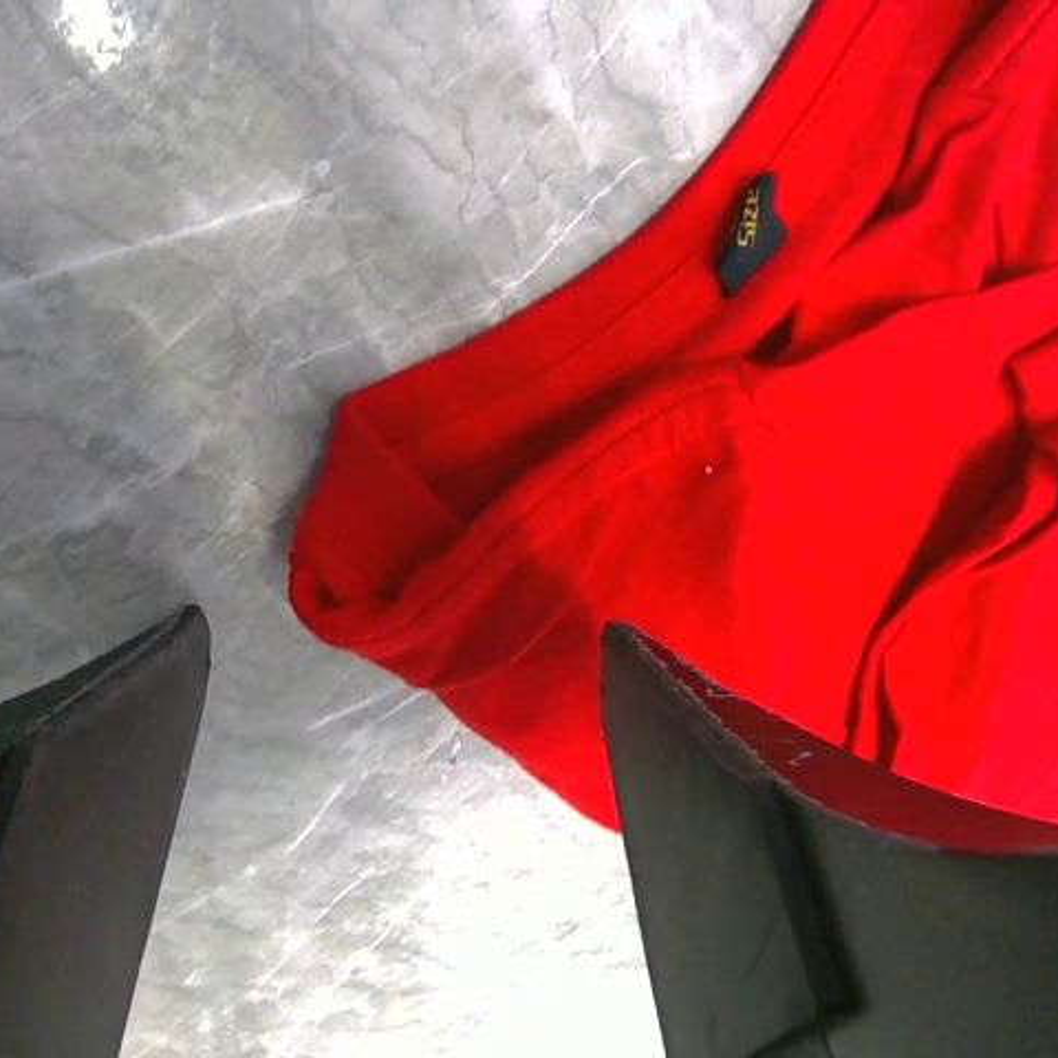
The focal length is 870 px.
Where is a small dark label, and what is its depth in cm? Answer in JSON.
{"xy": [759, 232], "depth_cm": 15.5}
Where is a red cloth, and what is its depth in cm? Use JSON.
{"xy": [851, 479], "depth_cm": 18.8}
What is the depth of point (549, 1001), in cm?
28.1
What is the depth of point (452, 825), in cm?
21.2
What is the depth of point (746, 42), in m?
0.15
